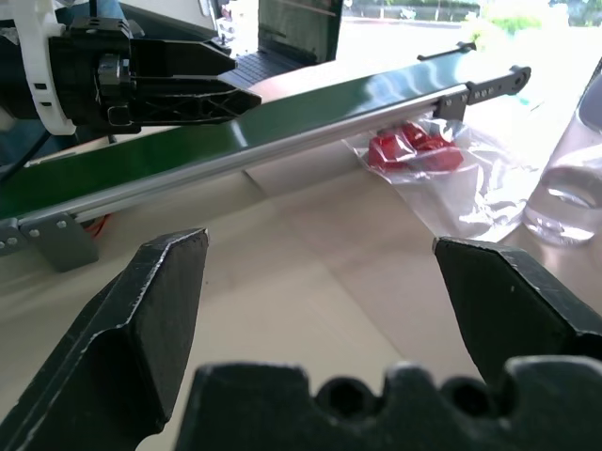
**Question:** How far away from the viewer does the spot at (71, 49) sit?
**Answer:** 22 centimeters.

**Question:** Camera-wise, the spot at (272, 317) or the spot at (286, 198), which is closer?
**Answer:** The spot at (272, 317).

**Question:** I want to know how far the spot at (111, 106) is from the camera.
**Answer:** 24 centimeters.

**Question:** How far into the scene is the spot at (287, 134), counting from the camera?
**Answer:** 37 centimeters.

